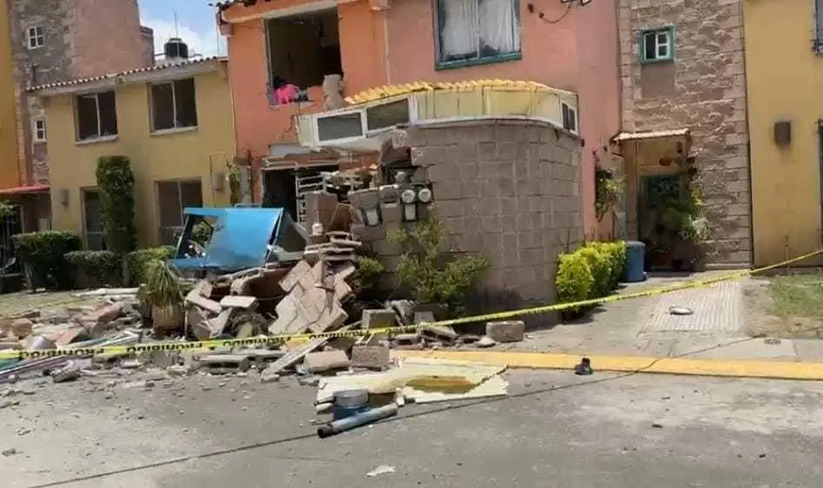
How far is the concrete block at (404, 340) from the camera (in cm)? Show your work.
Edges: (391, 340), (421, 339)
Real size ≈ 37.0 cm
Size in pixels = √((421 − 391)² + (340 − 339)²) = 30 px
Focal length ≈ 830 px
Depth = focal length × real size / size in pixels = 830 × 37.0 / 30 = 1023.7 cm
